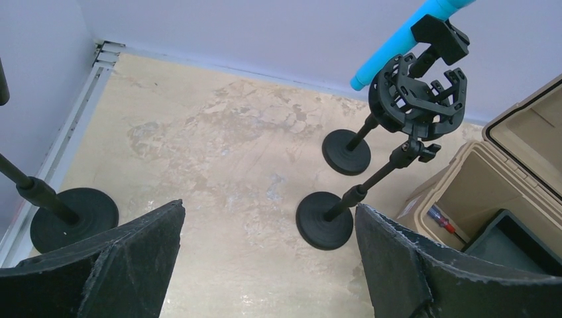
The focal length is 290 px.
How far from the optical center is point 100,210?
43.3 centimetres

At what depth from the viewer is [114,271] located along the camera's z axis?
85mm

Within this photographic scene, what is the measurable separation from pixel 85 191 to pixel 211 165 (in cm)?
20.1

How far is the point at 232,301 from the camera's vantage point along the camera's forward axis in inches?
17.09

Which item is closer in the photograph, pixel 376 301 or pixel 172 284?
pixel 376 301

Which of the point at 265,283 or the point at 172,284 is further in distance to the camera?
the point at 265,283

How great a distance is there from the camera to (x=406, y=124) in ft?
1.012

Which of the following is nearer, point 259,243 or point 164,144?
point 259,243

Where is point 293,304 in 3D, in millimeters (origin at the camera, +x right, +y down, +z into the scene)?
(13, 229, 454)

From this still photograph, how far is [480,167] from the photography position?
0.493 m

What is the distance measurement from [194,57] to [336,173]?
1.351 ft

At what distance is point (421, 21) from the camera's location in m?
0.344

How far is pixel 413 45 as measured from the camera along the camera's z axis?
37.4cm

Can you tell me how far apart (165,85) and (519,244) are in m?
0.741

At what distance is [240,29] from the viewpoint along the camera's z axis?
59.0cm

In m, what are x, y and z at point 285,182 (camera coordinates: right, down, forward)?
(0.000, 0.041, 0.553)

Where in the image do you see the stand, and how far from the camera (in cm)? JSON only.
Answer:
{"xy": [358, 191], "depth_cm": 40.8}

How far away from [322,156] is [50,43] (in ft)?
1.731
